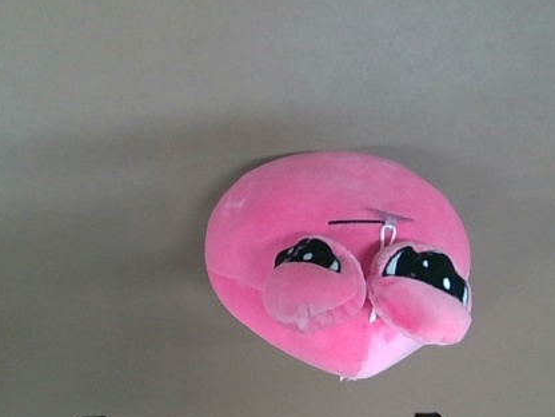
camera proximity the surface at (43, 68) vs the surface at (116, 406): surface at (43, 68)
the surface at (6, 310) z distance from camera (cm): 47
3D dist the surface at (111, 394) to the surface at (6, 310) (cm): 12
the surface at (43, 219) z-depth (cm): 44
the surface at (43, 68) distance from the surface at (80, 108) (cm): 4
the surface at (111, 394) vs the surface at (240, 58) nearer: surface at (240, 58)
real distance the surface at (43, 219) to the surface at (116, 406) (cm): 19
